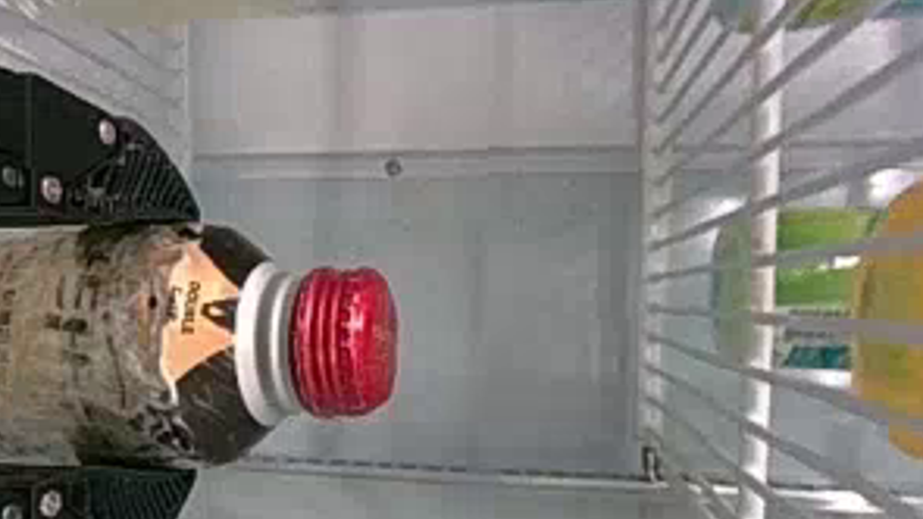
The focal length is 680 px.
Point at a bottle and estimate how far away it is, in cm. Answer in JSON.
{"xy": [104, 345], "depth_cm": 16.3}
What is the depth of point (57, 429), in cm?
17.3
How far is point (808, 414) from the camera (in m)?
0.384
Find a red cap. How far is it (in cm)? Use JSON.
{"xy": [342, 326], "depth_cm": 16.7}
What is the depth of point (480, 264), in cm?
40.8
